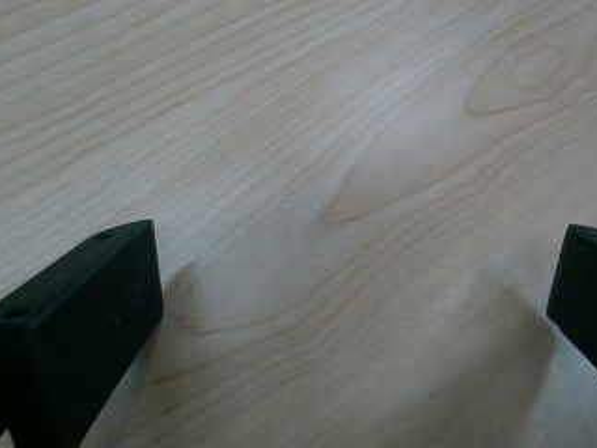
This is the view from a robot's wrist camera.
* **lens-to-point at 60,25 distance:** 0.137 m
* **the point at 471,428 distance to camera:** 0.088 m
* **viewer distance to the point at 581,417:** 0.089 m
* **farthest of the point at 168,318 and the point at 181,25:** the point at 181,25
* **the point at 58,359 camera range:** 0.060 m
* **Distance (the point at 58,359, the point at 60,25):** 0.122 m
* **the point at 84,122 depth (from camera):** 0.122 m
